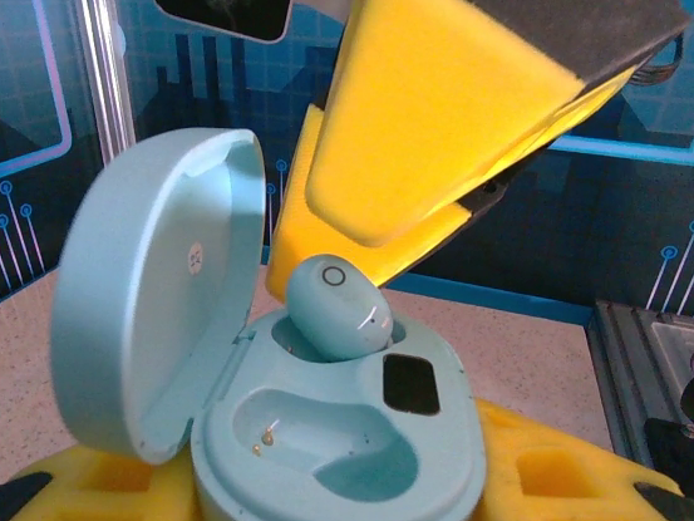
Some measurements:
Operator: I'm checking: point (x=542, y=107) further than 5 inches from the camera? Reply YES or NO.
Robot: NO
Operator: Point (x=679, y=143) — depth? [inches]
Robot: 21.7 inches
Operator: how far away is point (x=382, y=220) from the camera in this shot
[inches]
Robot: 3.0 inches
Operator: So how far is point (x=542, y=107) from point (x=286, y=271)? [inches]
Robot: 2.5 inches
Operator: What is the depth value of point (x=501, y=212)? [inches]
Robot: 25.3 inches
